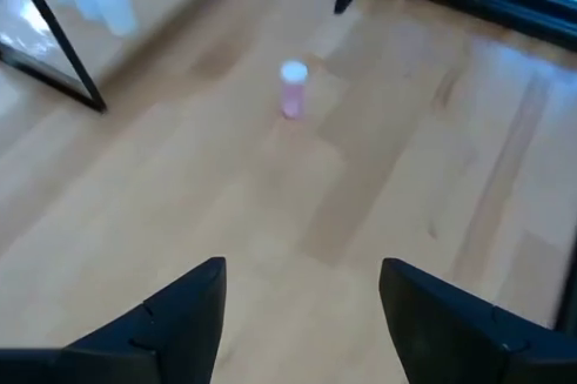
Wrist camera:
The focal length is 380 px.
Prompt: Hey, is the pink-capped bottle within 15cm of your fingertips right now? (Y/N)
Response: N

